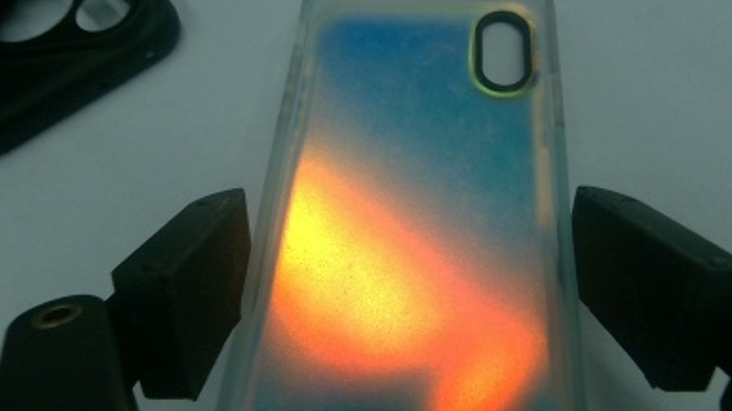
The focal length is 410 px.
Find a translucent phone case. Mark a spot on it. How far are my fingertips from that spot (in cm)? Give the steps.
Where the fingertips would meet: at (412, 244), depth ~ 11.2 cm
Translucent phone case: at (405, 183), depth ~ 9.4 cm
Ahead = object depth - fingertip depth = 9.4 - 11.2 = -1.8 cm
Right of the fingertips ~ -0.3 cm
Down from the fingertips ~ -1.5 cm
Straight-line distance = sqrt(ahead**2 + right**2 + down**2) = sqrt((-1.8)**2 + (-0.3)**2 + (-1.5)**2) = 2.4 cm
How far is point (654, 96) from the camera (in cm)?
12.0
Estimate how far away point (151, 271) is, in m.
0.06
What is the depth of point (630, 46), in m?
0.13
